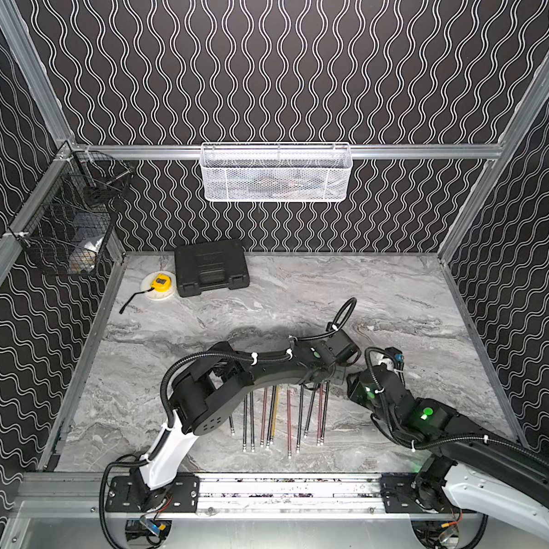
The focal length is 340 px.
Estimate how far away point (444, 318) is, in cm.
106.4
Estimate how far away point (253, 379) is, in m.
0.535
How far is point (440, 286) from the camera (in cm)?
114.8
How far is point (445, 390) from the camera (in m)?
0.916
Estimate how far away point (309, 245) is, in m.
1.255
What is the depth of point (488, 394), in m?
0.908
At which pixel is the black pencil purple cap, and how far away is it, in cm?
(325, 387), 91.7 cm
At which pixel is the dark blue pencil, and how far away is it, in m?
(271, 408), 0.879 m
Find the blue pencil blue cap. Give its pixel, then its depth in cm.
(301, 399), 89.7 cm
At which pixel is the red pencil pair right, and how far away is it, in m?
(321, 391), 0.912 m
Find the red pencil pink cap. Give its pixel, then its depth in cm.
(266, 390), 91.0 cm
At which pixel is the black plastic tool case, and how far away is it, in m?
(199, 266), 1.118 m
